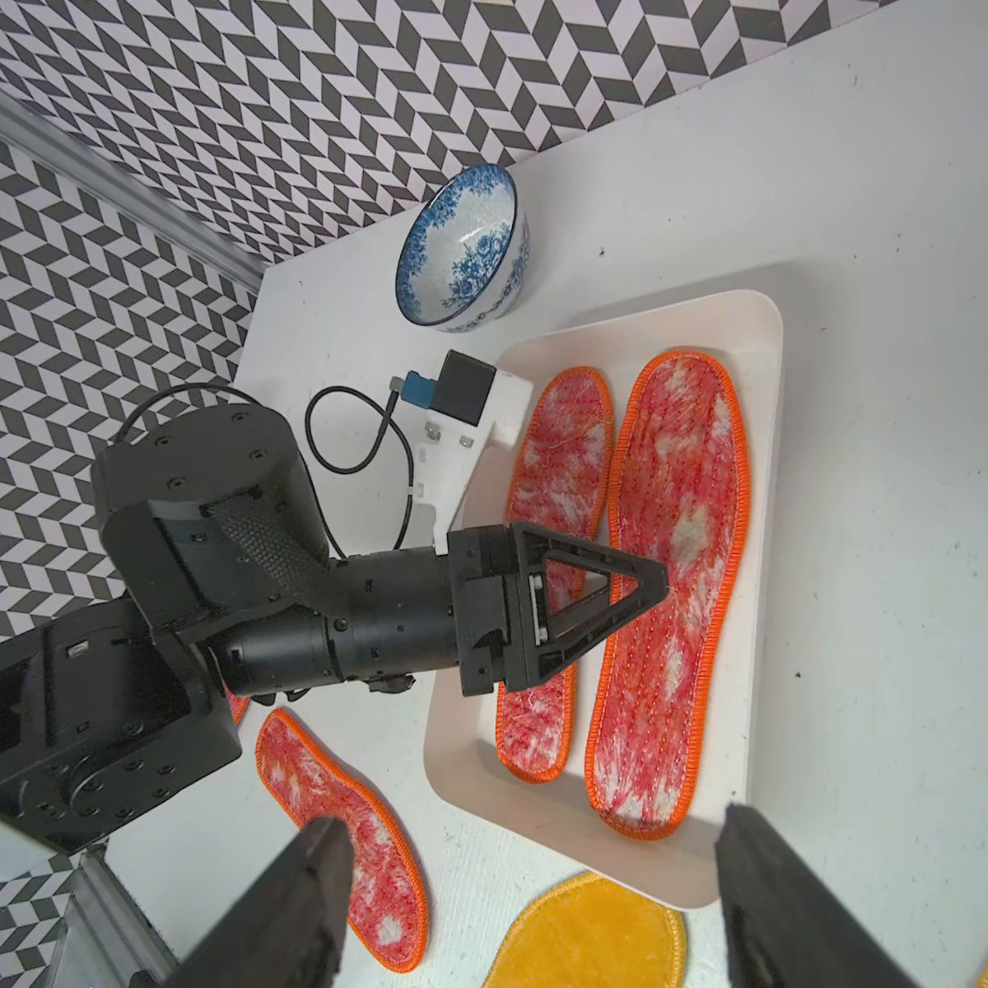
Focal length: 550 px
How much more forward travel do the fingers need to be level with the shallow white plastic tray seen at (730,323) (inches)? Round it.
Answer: Approximately 10 inches.
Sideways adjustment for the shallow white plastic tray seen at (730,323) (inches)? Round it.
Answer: 5 inches right.
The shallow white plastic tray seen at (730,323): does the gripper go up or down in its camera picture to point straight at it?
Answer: Up.
